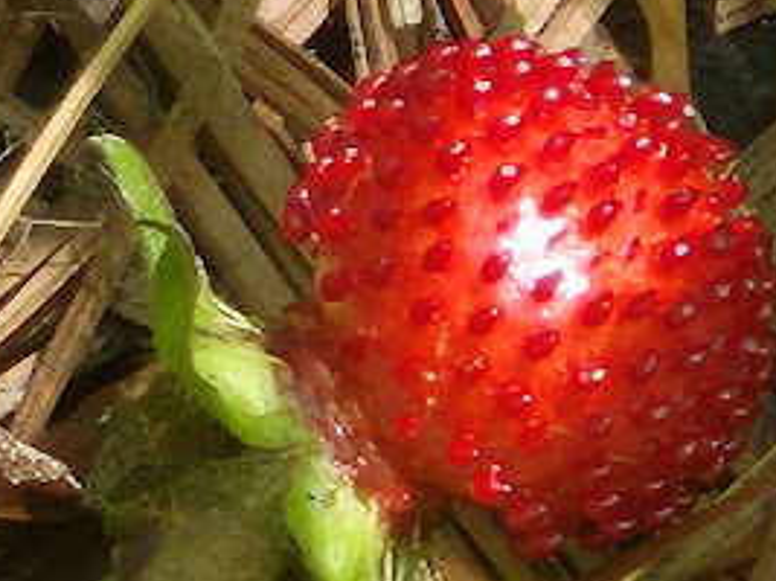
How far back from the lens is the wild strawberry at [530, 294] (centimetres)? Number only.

7.2

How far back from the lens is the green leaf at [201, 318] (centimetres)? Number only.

7.2

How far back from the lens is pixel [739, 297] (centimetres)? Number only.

7.4

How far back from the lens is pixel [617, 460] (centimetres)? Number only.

7.4

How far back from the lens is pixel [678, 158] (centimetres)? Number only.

7.4

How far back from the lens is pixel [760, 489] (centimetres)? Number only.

7.8

